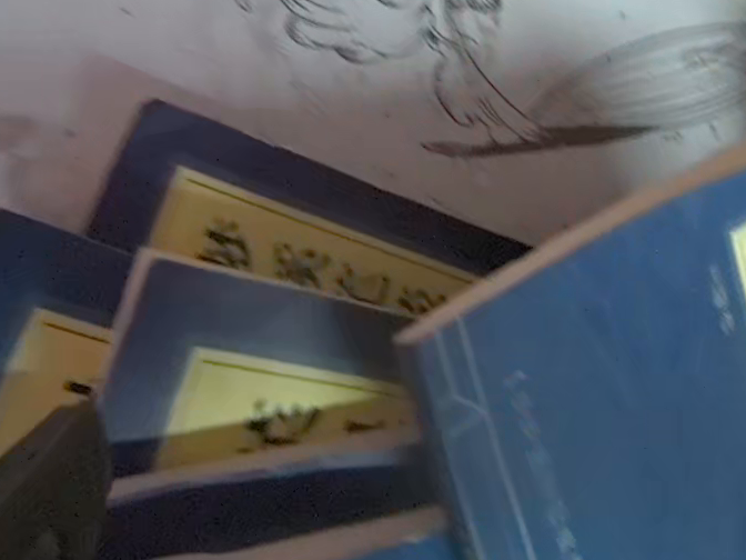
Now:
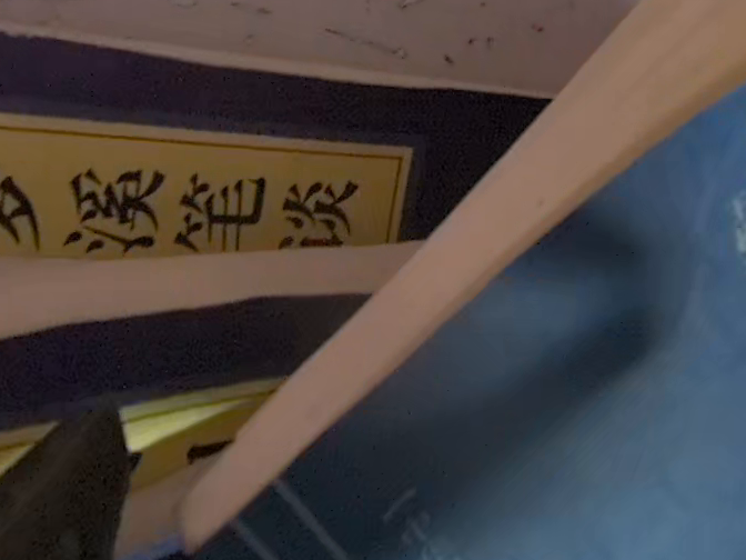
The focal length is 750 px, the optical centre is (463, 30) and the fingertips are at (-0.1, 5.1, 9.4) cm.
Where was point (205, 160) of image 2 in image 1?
[356, 254]
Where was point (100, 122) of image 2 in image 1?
[303, 212]
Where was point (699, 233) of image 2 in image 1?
[689, 292]
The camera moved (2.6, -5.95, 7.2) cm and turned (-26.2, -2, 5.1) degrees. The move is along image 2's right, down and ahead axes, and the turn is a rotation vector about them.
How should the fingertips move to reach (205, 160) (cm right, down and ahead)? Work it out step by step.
In image 1: (356, 254)
Lens distortion: small
Corrected for the turn = (356, 254) rotated by (26.2, 2, -5.1) degrees = (390, -89)
Shift in y = -89 - 160 = -249 px
Pixels from centre = -89 - 30 = -119 px
Depth = (focal length × move down - pixels from centre × move ahead) / shift = (750 × (-5.95) - (-119) × 7.2) / (-249) = (-4462.5 - (-856.8)) / (-249) = -3605.7 / (-249) = 14.5 cm
Right of the camera ≈ -5.0 cm
Down from the camera ≈ 2.3 cm
Offset = (right, down, depth) - fingertips = (-5.0, 2.3, 14.5) - (-0.1, 5.1, 9.4) = (-4.9, -2.8, 5.1) cm
Between the fingers? no
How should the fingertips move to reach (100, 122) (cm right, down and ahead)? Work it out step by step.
In image 1: (303, 212)
Lens distortion: small
Corrected for the turn = (303, 212) rotated by (26.2, 2, -5.1) degrees = (333, -124)
Shift in y = -124 - 122 = -246 px
Pixels from centre = -124 - 30 = -154 px
Depth = (focal length × move down - pixels from centre × move ahead) / shift = (750 × (-5.95) - (-154) × 7.2) / (-246) = (-4462.5 - (-1108.8)) / (-246) = -3353.7 / (-246) = 13.6 cm
Right of the camera = (x - centre x) × depth / focal length = (100 - 463) × 13.6 / 750 = -6.6 cm
Down from the camera = (y - centre y) × depth / focal length = (122 - 30) × 13.6 / 750 = 1.7 cm
Offset = (right, down, depth) - fingertips = (-6.6, 1.7, 13.6) - (-0.1, 5.1, 9.4) = (-6.5, -3.4, 4.2) cm
Between the fingers? no
